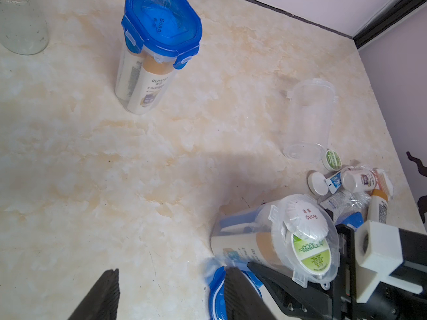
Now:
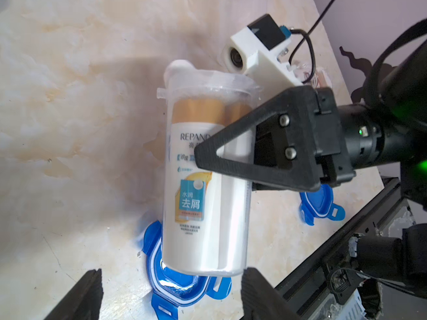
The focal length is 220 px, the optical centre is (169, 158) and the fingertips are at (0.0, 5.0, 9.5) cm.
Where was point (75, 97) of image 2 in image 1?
[182, 165]
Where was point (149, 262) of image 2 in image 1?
[211, 297]
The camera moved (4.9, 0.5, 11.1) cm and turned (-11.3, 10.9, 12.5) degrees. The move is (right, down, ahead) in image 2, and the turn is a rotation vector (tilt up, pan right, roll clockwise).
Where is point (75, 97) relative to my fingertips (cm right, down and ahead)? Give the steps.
Match in image 1: (182, 165)
Lens distortion: small
Without the rotation = (182, 165) rotated by (11.3, -10.9, -12.5) degrees = (136, 123)
Parallax in x = 136 − 75 = 61 px
Pixels from centre = 136 − 169 = -33 px
Depth = (focal length × move right − pixels from centre × move ahead) ÷ parallax = (220 × 4.9 − (-33) × 11.1) ÷ 61 = (1078 − (-366.3)) ÷ 61 = 1444.3 ÷ 61 = 23.7 cm
Right of the camera ≈ -10.1 cm
Down from the camera ≈ -6.2 cm
Offset = (right, down, depth) − fingertips = (-10.1, -6.2, 23.7) − (0.0, 5.0, 9.5) = (-10.1, -11.2, 14.2) cm
Would closing now pinch that exact spot? no
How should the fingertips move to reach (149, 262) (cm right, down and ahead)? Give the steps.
Match in image 1: (211, 297)
Lens distortion: small
Without the rotation = (211, 297) rotated by (11.3, -10.9, -12.5) degrees = (188, 234)
Parallax in x = 188 − 149 = 39 px
Pixels from centre = 188 − 169 = 19 px
Depth = (focal length × move right − pixels from centre × move ahead) ÷ parallax = (220 × 4.9 − 19 × 11.1) ÷ 39 = (1078 − 210.9) ÷ 39 = 867.1 ÷ 39 = 22.2 cm
Right of the camera ≈ -2.1 cm
Down from the camera ≈ 9.9 cm
Offset = (right, down, depth) − fingertips = (-2.1, 9.9, 22.2) − (0.0, 5.0, 9.5) = (-2.1, 4.9, 12.7) cm
Would closing now pinch that exact spot? no
